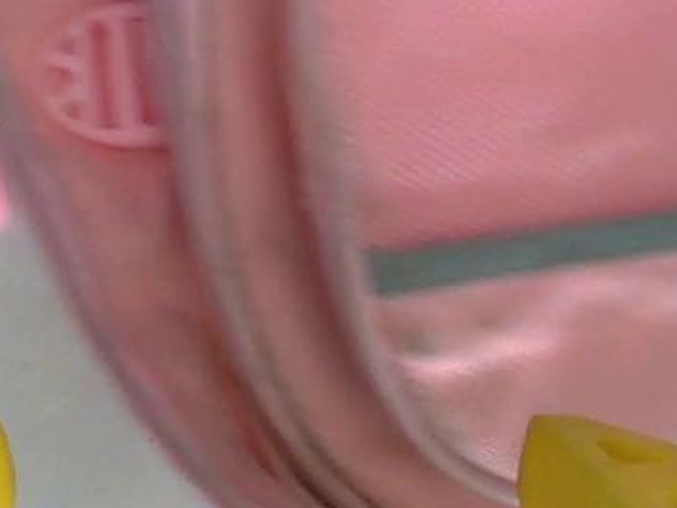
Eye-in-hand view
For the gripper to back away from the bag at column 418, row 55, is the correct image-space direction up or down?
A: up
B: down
B: down

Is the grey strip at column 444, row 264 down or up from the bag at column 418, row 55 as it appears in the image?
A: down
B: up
A: down

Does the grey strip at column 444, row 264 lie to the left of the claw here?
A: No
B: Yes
A: No

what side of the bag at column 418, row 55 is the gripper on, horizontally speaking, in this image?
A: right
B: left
B: left

